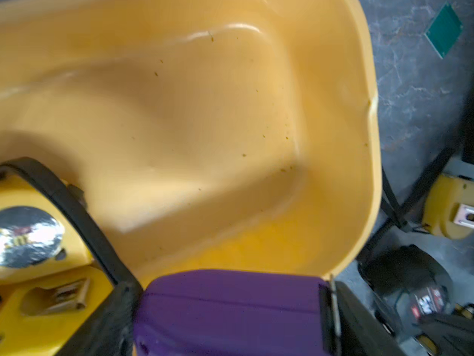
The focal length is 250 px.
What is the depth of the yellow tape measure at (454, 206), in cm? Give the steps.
Actual span ~ 5.7 cm
Edges: (447, 238), (462, 177)
Apparent span = sqrt((462 - 447)**2 + (238 - 177)**2) = 63 px
Depth = focal length * actual span / apparent span = 250 * 5.7 / 63 = 22.6 cm
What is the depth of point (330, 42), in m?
0.141
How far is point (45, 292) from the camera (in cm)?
14.7
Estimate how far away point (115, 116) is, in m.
0.160
